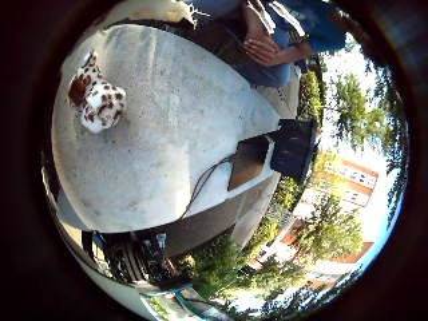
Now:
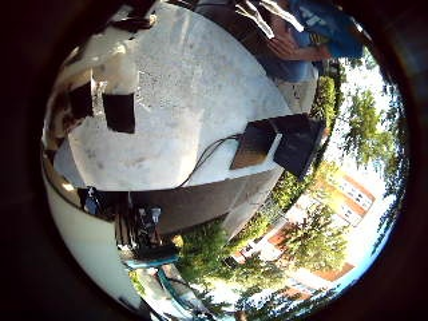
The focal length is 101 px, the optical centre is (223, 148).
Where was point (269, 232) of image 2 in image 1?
[280, 233]
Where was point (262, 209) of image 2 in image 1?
[269, 213]
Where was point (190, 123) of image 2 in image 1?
[176, 158]
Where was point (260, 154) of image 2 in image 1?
[255, 167]
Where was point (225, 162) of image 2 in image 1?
[221, 185]
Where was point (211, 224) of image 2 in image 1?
[220, 238]
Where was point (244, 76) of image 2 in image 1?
[226, 94]
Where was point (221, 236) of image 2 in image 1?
[232, 248]
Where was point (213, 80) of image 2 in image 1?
[193, 107]
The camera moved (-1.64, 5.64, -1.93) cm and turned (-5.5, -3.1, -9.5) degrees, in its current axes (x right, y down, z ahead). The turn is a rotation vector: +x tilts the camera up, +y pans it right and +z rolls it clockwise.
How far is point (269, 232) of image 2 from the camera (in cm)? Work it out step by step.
In image 1: (280, 233)
Lens distortion: too large to triangulate
Depth ≈ 457.9 cm
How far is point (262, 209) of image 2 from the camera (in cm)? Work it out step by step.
In image 1: (269, 213)
Lens distortion: too large to triangulate
Depth ≈ 408.5 cm
